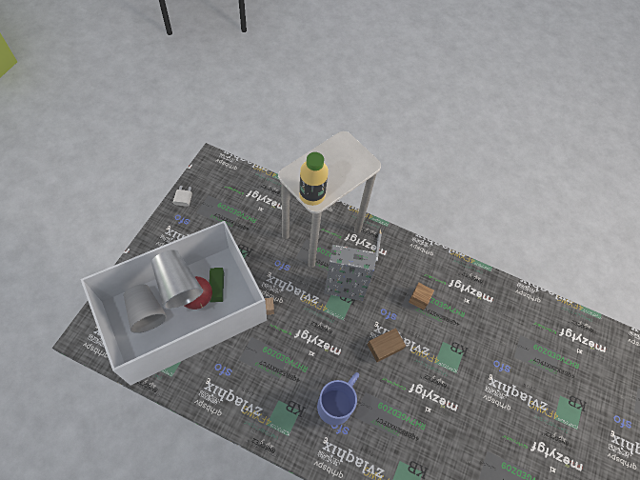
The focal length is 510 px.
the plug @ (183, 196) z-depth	122.8 centimetres
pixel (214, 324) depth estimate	98.5 centimetres
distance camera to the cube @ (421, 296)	112.3 centimetres
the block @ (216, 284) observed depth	111.5 centimetres
